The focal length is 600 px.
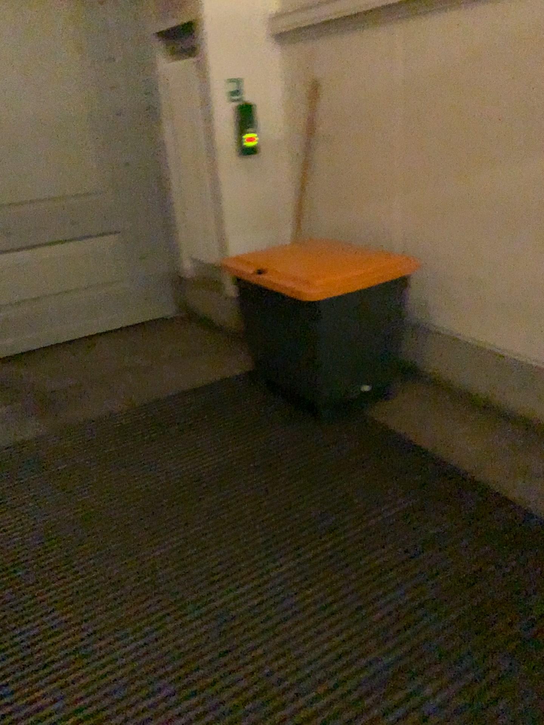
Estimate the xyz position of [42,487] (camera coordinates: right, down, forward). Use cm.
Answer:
(-92, 54, 241)

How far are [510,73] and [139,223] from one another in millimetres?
2518

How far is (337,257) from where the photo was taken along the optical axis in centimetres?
269

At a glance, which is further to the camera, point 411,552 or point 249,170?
point 249,170

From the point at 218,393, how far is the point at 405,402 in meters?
0.95

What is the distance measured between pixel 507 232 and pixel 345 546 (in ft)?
4.73

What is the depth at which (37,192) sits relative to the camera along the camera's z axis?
11.9 feet

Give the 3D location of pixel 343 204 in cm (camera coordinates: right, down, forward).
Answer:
(41, -86, 340)

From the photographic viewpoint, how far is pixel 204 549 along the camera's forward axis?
6.60 feet

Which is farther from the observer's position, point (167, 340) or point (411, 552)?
point (167, 340)

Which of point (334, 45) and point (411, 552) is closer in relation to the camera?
point (411, 552)

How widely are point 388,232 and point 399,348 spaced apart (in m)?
0.68

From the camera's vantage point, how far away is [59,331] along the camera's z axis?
12.9 ft

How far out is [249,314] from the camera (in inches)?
124

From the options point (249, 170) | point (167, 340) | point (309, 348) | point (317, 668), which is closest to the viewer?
point (317, 668)

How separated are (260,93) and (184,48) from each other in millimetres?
688

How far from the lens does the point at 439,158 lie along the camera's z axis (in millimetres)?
2682

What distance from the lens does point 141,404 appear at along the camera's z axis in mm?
3027

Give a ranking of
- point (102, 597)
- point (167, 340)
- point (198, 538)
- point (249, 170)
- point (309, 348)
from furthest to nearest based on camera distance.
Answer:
point (167, 340) > point (249, 170) > point (309, 348) > point (198, 538) > point (102, 597)

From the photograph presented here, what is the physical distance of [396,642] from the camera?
5.27 feet

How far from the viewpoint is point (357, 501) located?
2.19m

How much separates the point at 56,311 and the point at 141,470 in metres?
1.82

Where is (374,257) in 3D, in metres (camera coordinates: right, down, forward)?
(0.46, -0.43, 2.63)
